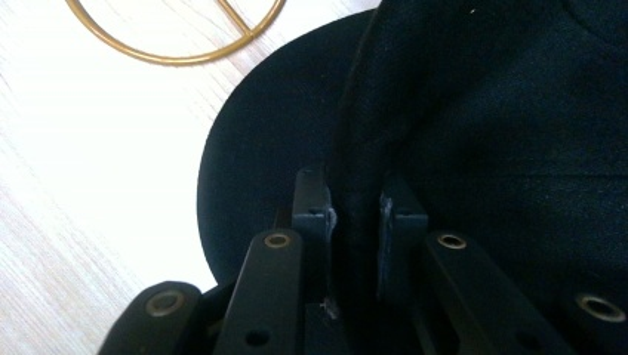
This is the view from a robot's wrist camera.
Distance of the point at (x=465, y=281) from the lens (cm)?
Depth: 6.1cm.
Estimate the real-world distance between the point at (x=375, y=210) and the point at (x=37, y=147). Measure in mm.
Around 236mm.
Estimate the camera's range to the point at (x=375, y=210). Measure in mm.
That's 94mm.
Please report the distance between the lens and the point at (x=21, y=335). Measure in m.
Around 0.212m.
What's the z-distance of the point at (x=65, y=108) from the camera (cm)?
Estimated at 21.4cm.
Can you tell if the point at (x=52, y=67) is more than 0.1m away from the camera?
yes
